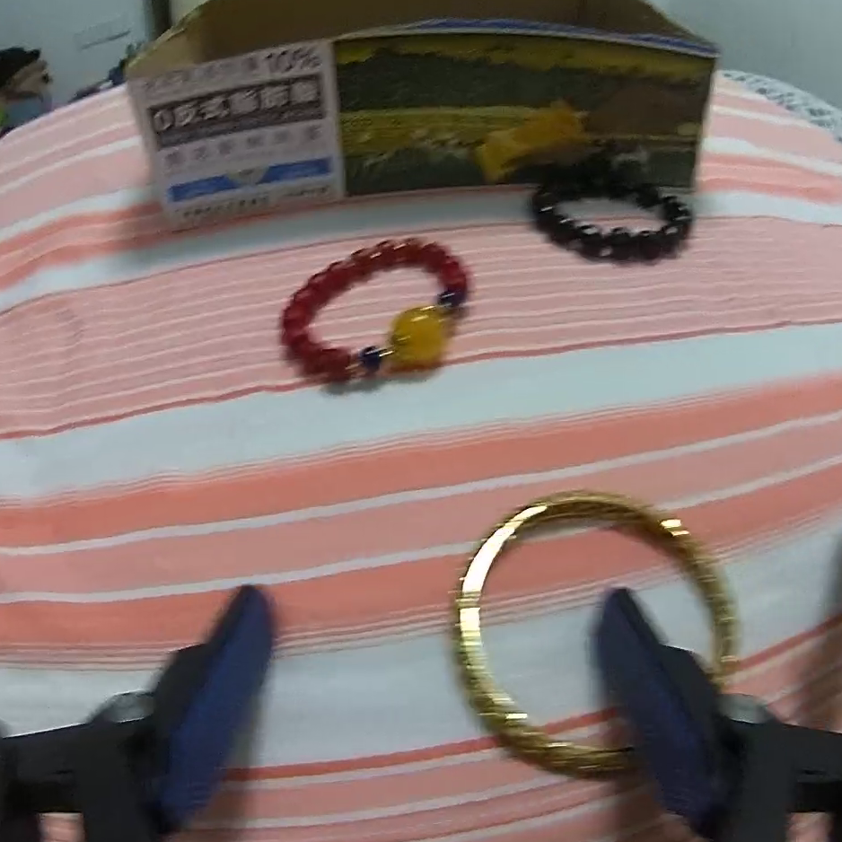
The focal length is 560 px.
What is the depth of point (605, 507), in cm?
13.5
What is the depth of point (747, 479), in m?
0.143
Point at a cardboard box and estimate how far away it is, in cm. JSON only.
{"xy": [345, 85], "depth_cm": 19.0}
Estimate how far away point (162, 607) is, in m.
0.120
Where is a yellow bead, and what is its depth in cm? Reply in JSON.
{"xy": [419, 332], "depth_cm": 16.3}
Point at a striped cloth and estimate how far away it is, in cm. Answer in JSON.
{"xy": [56, 434], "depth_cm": 15.3}
